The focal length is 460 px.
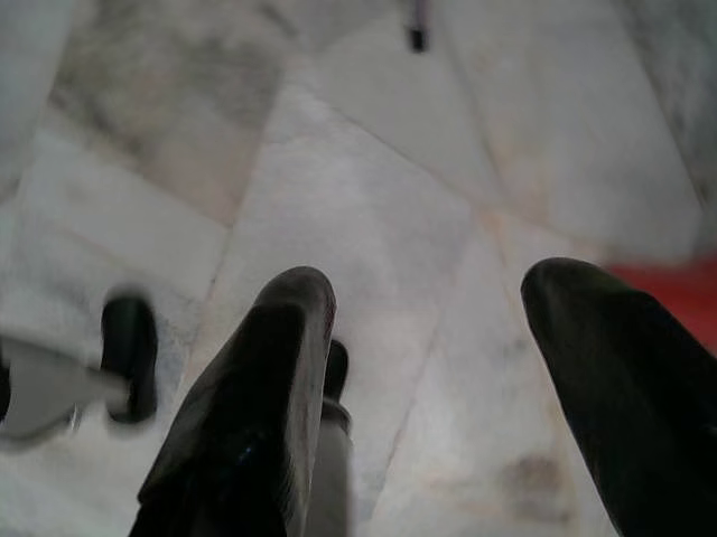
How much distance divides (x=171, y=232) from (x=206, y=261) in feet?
0.21

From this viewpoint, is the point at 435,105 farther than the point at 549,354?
Yes

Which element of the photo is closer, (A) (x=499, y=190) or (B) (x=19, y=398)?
(B) (x=19, y=398)

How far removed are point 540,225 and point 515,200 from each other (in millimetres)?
51

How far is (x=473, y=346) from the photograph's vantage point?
0.66 meters

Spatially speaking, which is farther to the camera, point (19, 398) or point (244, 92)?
point (244, 92)

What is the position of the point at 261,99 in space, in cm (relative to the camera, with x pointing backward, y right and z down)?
(-64.0, -14.0, -23.0)

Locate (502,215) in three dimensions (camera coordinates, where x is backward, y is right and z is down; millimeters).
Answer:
(-651, 203, -67)

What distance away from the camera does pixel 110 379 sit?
546 mm

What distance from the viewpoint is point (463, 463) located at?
66.5 cm

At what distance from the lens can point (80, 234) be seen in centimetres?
64.7

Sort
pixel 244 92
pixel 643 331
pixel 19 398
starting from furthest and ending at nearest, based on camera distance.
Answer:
pixel 244 92 → pixel 19 398 → pixel 643 331

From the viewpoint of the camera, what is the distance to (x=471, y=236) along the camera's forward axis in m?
0.65

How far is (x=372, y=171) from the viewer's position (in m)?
0.65

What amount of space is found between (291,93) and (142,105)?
0.697ft

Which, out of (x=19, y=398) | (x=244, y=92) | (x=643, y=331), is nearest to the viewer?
(x=643, y=331)

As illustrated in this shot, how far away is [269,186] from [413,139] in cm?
21.6

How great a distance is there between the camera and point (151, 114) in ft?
2.10

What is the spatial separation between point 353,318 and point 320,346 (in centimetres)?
57.3

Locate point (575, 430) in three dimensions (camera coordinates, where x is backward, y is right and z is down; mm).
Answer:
(-80, 38, 30)

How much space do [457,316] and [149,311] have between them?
443 millimetres

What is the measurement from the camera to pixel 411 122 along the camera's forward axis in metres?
0.64

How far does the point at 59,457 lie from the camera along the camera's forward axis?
26.04 inches
